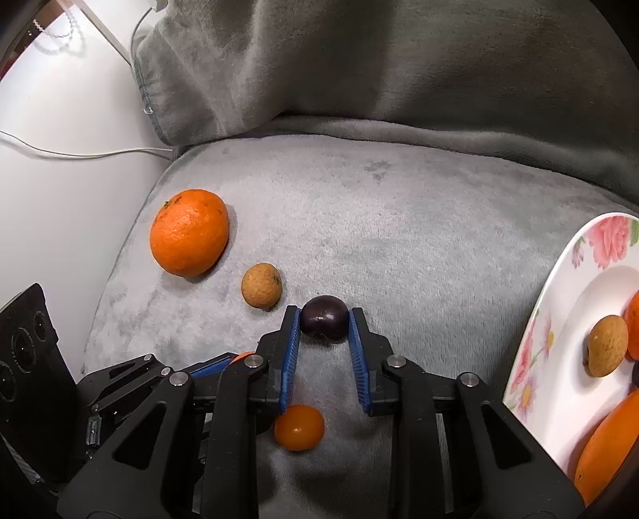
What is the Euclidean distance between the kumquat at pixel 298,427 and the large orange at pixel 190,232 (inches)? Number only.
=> 5.6
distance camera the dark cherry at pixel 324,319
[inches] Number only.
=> 4.6
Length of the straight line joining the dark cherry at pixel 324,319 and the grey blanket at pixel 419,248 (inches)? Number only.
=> 2.5
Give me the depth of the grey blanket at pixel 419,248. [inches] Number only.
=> 5.0
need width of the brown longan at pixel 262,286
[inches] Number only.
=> 1.0
